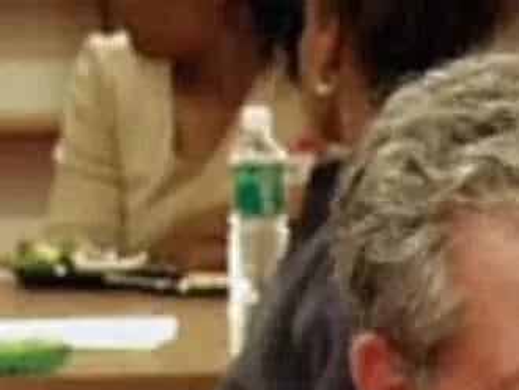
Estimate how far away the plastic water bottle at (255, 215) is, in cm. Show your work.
Edge pixels: (242, 108), (242, 344)
True span ≈ 30.3 cm
Apparent span = 344 - 108 = 236 px
Focal length ≈ 5130 px
Depth = focal length · true span / apparent span = 5130 · 30.3 / 236 = 658.6 cm
